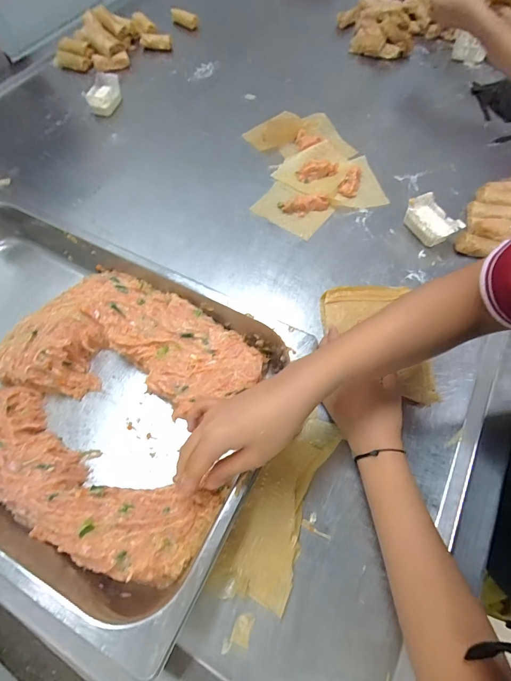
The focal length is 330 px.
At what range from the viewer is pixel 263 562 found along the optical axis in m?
0.317

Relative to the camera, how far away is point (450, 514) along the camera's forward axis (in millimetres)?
348

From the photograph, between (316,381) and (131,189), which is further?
(131,189)

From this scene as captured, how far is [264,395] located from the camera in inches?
10.49

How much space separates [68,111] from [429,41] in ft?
2.690

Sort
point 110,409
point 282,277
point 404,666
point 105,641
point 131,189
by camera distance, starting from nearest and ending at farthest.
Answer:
point 105,641 → point 404,666 → point 110,409 → point 282,277 → point 131,189

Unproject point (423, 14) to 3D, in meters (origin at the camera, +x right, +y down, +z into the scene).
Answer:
(0.383, -0.744, 0.759)

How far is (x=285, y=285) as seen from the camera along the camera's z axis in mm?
487

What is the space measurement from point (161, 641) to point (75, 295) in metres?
0.365

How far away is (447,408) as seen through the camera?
0.404 m

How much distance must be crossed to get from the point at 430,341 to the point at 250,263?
0.935 feet

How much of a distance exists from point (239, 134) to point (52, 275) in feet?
1.406

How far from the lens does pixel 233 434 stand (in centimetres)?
25.5

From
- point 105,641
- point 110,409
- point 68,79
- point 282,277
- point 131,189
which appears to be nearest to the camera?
point 105,641

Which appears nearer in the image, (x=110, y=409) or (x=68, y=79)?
(x=110, y=409)

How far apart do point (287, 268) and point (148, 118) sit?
1.439 feet

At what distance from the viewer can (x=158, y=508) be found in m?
0.328

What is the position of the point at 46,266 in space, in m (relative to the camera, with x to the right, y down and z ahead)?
(-0.302, -0.107, 0.480)

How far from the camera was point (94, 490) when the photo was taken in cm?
33.8

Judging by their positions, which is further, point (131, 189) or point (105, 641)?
point (131, 189)

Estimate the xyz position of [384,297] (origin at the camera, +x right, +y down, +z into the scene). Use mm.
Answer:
(178, -60, 460)

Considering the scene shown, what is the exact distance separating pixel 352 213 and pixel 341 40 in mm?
626

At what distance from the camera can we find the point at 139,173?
58.7 centimetres
